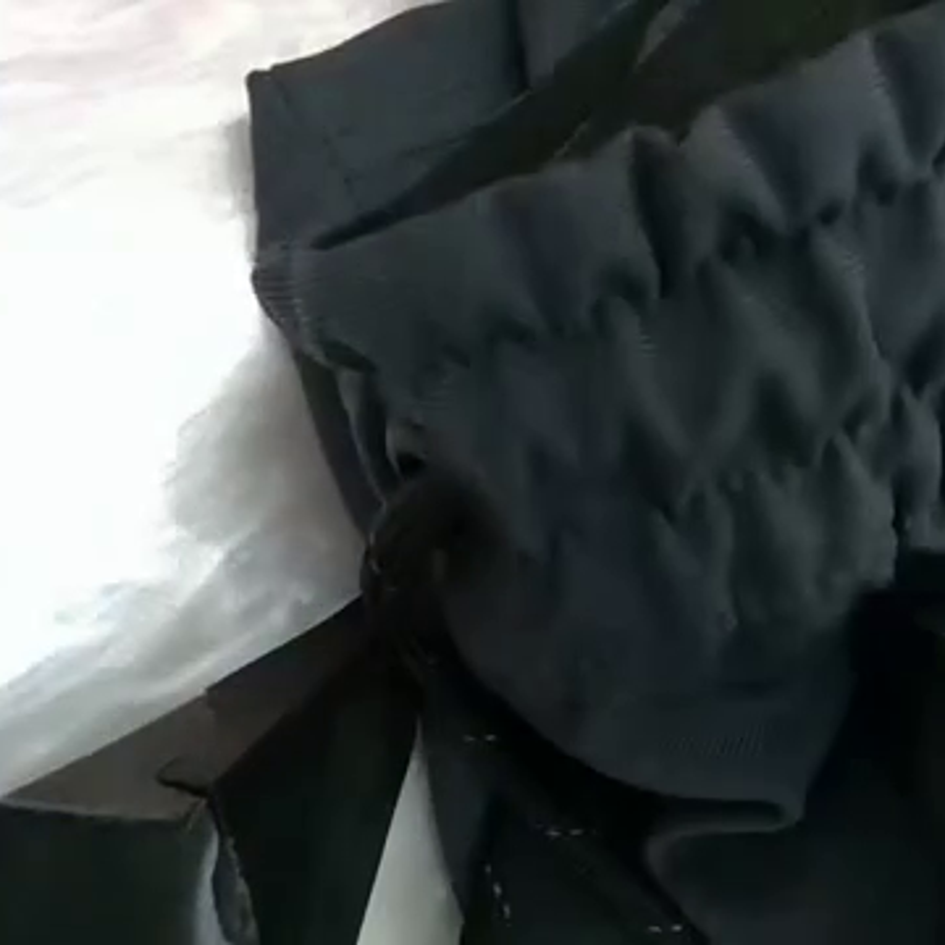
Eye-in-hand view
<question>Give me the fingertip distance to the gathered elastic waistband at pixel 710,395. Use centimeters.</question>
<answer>3.6 cm.</answer>
